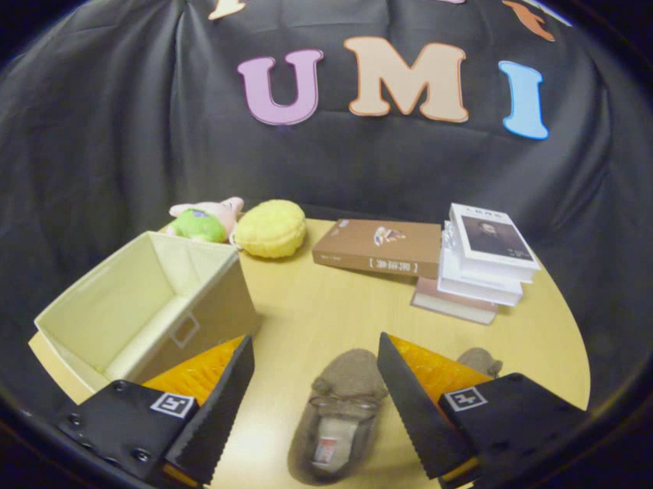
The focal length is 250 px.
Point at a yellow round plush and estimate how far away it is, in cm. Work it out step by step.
Location: (269, 234)
Opposite edges: (235, 228), (305, 228)
Apparent size = 305 − 235 = 70 px
Actual size ≈ 15.5 cm
Distance = focal length × actual size / apparent size = 250 × 15.5 / 70 = 55.4 cm
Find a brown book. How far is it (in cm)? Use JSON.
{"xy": [386, 246], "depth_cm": 49.2}
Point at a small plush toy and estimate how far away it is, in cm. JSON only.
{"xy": [204, 219], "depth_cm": 56.1}
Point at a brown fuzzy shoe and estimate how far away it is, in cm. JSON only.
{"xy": [476, 358], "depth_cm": 25.8}
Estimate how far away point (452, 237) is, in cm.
49.7
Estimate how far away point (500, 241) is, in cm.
41.0
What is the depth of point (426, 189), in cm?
72.2
